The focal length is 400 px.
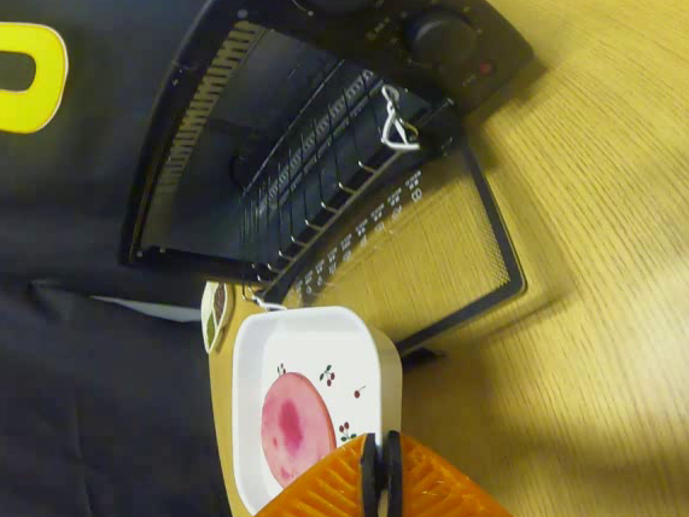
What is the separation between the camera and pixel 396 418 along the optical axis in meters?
0.14

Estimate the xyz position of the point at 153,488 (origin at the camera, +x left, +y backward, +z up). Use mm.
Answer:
(495, -729, -622)

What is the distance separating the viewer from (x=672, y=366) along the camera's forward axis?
126 mm

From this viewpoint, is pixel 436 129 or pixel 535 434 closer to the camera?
pixel 535 434

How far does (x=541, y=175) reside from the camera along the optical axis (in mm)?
201

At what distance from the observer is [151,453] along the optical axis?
0.79 m

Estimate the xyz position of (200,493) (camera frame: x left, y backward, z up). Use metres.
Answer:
(0.382, -0.770, -0.648)

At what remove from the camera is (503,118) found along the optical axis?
0.744 feet

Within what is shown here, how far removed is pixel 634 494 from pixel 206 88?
1.128 ft

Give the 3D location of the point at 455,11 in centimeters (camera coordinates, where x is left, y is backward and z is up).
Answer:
(-5.1, -16.1, 14.9)

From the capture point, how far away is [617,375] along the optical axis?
15.0 centimetres

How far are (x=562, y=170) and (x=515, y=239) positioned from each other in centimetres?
5.4

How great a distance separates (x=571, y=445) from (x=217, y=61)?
30.6 centimetres

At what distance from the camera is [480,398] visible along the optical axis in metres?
0.22

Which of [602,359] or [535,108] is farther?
[535,108]

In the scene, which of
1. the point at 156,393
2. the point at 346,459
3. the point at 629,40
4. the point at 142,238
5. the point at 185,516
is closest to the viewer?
the point at 346,459

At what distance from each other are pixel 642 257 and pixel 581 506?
0.16 metres

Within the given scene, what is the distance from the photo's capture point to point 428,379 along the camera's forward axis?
10.03 inches

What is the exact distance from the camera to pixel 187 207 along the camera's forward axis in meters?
0.36

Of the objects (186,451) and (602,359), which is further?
(186,451)

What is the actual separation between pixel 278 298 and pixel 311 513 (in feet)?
0.97

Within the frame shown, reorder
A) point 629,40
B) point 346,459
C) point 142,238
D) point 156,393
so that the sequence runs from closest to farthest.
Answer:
1. point 346,459
2. point 629,40
3. point 142,238
4. point 156,393

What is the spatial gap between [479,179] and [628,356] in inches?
4.94
